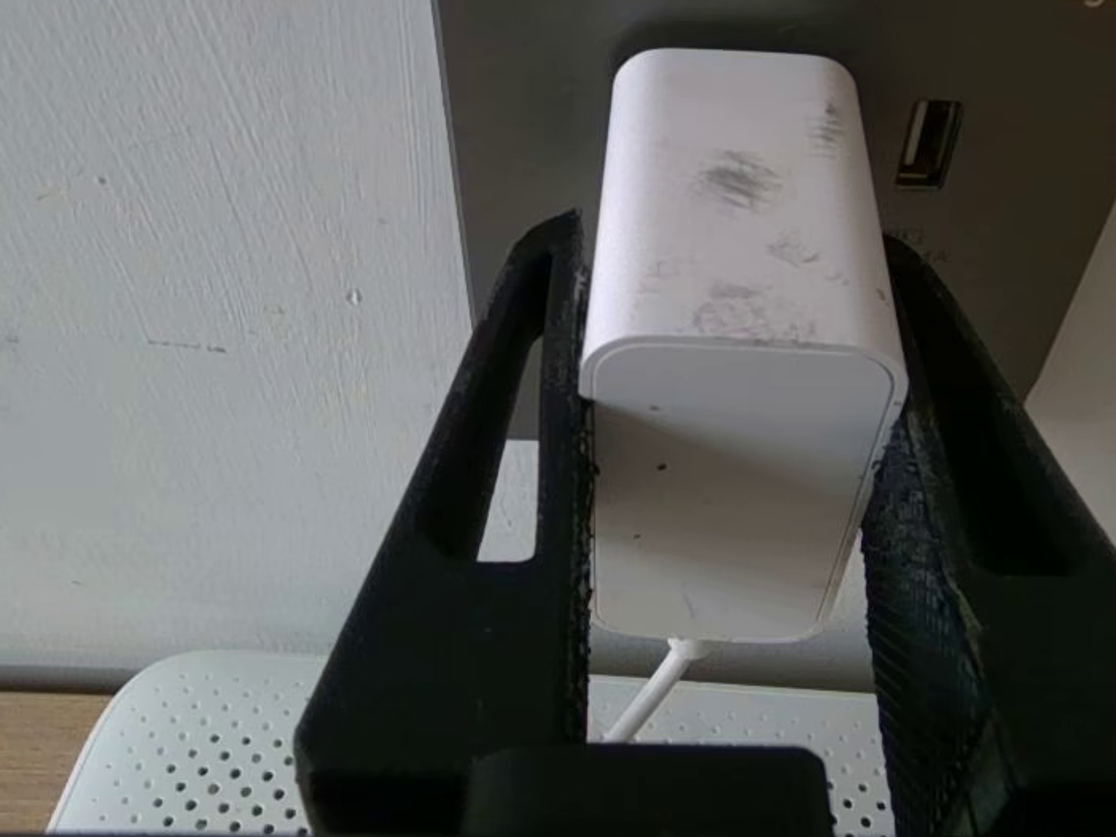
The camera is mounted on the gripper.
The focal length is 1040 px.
**Give your best guess for how wide the white adapter at (744, 357) is.**
2.8 cm.

**Camera-to-white adapter at (744, 357) range?**
9.4 cm.

**How far off is the little USB port at (935, 115) from whoever took this picture?**
12.4 cm.

**Need the white adapter at (744, 357)'s length.**
6.9 cm.

**What's the camera's distance to the dark grey wall socket at (998, 15)?**
11.5 cm.

